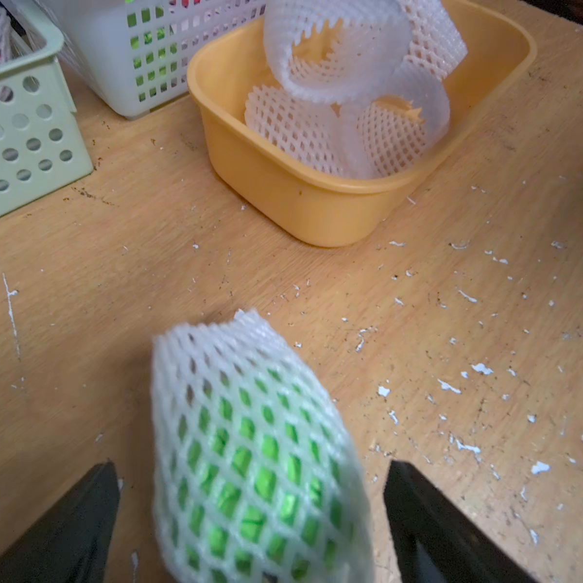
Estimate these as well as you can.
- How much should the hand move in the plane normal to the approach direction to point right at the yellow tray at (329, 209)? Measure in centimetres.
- The gripper should go 4.7 centimetres to the right and 4.5 centimetres up.
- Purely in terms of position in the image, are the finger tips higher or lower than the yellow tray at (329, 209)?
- The finger tips are lower in the image.
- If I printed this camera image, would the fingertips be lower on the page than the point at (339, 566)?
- No.
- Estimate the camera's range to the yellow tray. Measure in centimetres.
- It's about 18.4 centimetres away.
